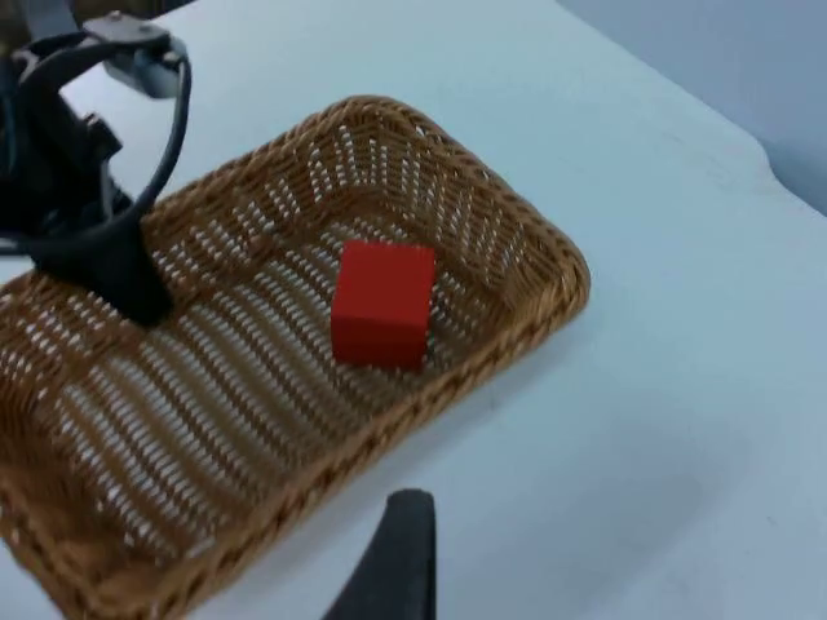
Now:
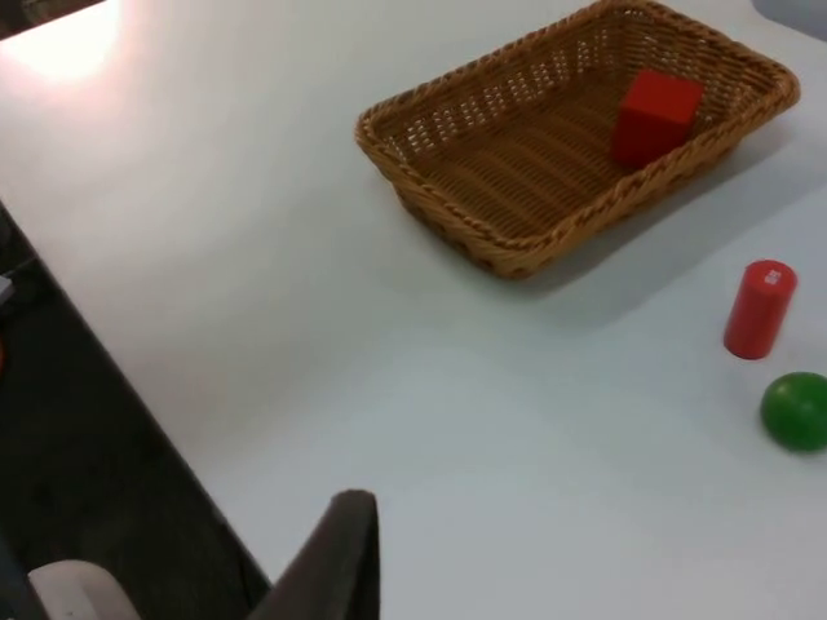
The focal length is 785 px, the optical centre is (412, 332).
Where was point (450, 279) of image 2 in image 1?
hidden
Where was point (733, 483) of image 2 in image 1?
out of view
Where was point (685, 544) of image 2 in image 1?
out of view
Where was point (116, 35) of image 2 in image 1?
hidden
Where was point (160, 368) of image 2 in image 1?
out of view
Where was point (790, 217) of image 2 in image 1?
[802, 513]
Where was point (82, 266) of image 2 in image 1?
out of view
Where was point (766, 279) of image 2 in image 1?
out of view
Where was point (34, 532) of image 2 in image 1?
out of view
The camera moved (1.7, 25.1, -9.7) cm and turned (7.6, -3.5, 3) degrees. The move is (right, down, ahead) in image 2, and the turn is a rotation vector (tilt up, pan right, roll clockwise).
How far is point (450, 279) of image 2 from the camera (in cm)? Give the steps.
In image 1: hidden, so can't triangulate
Depth by eye ~ 55.2 cm
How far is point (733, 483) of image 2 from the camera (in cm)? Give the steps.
In image 1: out of view, so can't triangulate
Depth by eye ~ 43.4 cm
